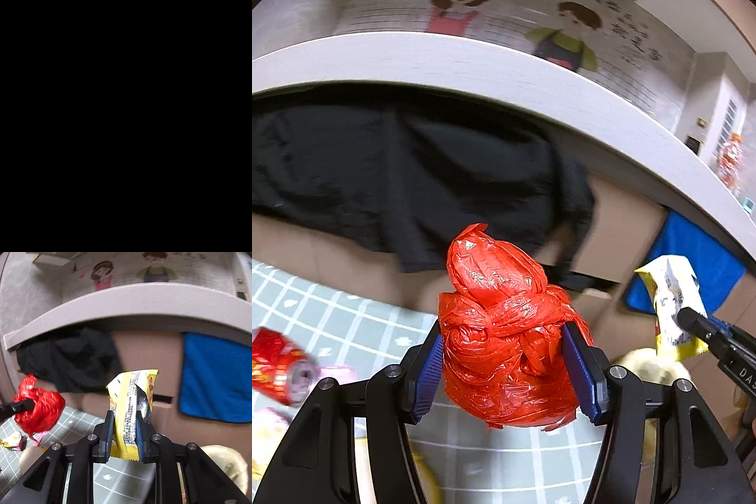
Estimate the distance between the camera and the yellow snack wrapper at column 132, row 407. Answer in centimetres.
11.3 cm.
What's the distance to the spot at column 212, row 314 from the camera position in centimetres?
12.0 cm.
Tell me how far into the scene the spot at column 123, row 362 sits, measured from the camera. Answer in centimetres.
24.0 cm.
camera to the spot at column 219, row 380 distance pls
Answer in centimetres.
16.6 cm.
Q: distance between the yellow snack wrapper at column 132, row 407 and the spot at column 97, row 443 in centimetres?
5.1 cm.
